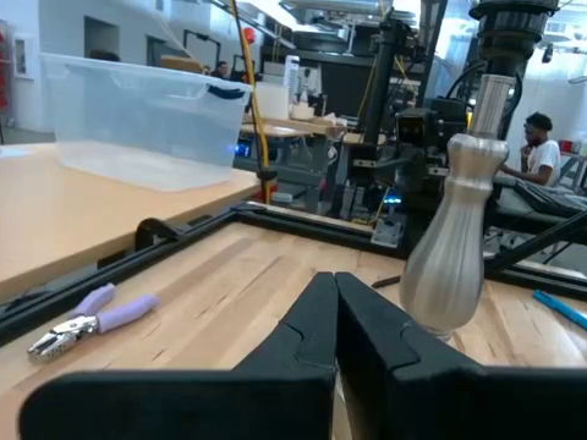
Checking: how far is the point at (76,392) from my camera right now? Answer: Roughly 0.035 m from the viewpoint.
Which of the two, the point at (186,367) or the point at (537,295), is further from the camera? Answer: The point at (537,295) is deeper.
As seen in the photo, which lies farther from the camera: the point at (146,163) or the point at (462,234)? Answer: It's the point at (146,163).
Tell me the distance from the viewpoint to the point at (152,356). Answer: Roughly 0.415 m from the viewpoint.
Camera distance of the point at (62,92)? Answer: Roughly 0.922 m from the viewpoint.
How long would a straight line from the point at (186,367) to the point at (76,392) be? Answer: Around 0.403 m.
